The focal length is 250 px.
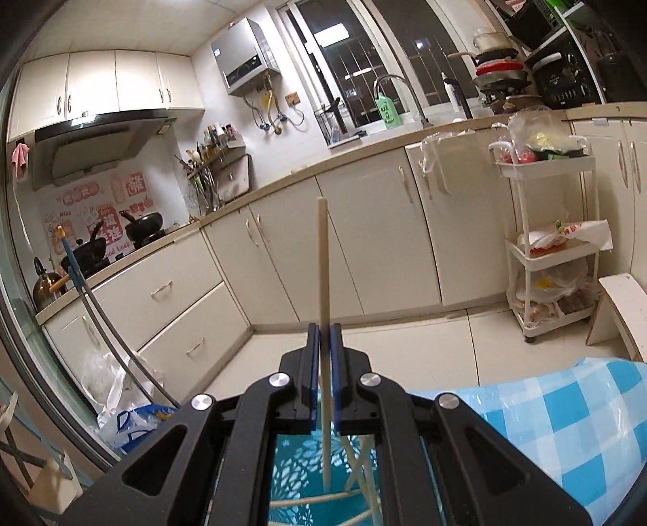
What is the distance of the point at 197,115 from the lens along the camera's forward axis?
1.541m

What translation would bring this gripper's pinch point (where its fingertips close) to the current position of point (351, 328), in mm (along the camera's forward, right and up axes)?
(1108, 132, -256)

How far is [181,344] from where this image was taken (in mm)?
1041

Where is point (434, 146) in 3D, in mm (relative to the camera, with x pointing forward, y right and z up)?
(642, 335, 381)

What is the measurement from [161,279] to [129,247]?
62.7 cm

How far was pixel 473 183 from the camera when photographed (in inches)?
26.50

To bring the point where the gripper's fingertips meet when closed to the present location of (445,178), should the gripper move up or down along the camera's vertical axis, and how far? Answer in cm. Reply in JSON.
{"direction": "up", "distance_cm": 33.0}

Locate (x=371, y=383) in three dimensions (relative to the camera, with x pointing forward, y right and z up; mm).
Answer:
(79, 16, -39)

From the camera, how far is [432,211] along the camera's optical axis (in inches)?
33.34

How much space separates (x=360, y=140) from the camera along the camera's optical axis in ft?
4.425

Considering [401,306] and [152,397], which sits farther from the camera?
[401,306]

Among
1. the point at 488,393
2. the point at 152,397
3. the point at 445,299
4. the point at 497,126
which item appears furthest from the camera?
the point at 445,299

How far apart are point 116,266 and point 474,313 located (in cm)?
158.5

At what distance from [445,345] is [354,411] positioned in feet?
3.163

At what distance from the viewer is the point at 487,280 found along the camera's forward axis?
86.8 cm

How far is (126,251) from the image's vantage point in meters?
1.260

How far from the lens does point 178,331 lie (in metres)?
1.045

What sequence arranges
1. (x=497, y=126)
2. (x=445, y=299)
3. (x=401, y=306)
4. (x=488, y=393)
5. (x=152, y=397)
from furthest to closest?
(x=401, y=306)
(x=445, y=299)
(x=152, y=397)
(x=497, y=126)
(x=488, y=393)

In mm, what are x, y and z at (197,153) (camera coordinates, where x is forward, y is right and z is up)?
(1537, -954, 878)

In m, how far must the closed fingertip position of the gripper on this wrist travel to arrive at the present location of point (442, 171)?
0.745

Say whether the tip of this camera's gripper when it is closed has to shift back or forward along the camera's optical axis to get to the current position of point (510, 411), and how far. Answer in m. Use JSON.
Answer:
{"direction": "forward", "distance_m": 0.064}

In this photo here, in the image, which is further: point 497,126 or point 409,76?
point 409,76

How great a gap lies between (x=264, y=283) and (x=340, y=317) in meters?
0.443

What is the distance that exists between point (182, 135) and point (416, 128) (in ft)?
5.768

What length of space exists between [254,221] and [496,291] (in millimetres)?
1153

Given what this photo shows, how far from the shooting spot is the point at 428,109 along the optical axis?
1.164 meters

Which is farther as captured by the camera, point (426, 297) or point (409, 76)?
point (409, 76)
